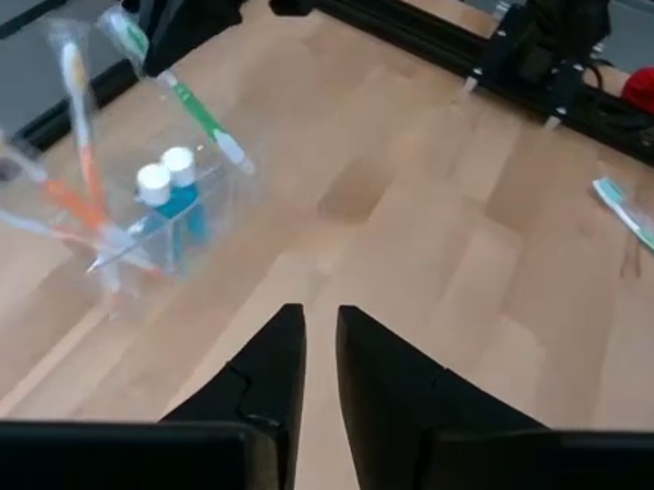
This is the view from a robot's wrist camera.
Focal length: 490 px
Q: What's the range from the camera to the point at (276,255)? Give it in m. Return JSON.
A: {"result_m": 0.430}
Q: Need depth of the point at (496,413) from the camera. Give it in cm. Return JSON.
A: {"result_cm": 6.5}
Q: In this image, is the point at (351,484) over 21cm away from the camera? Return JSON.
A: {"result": true}
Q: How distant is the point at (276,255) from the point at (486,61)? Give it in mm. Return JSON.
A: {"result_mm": 394}
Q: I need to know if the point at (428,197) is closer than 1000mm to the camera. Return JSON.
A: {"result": true}
